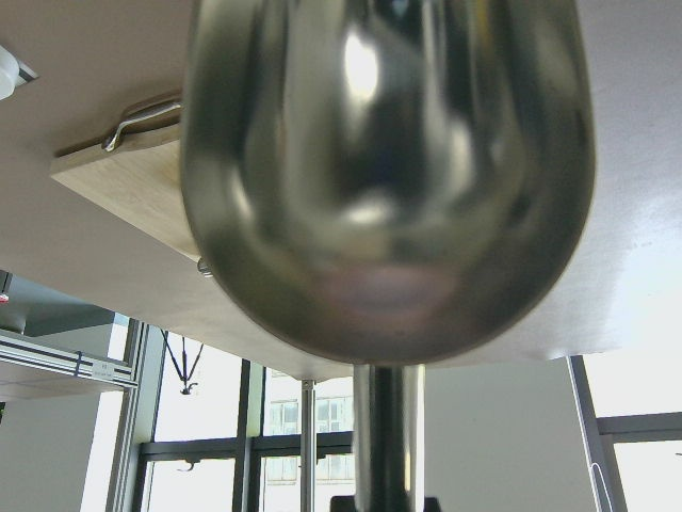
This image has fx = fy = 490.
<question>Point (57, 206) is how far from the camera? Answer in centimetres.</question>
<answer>Depth: 46.8 centimetres.</answer>
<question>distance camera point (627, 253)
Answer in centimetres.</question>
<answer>About 60.8 centimetres.</answer>
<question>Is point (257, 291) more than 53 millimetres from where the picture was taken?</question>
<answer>Yes</answer>
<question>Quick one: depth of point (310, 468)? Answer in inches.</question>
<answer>Around 51.4 inches.</answer>
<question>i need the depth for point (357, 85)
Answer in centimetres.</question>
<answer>Close to 10.3 centimetres.</answer>
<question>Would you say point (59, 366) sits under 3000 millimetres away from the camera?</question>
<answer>Yes</answer>
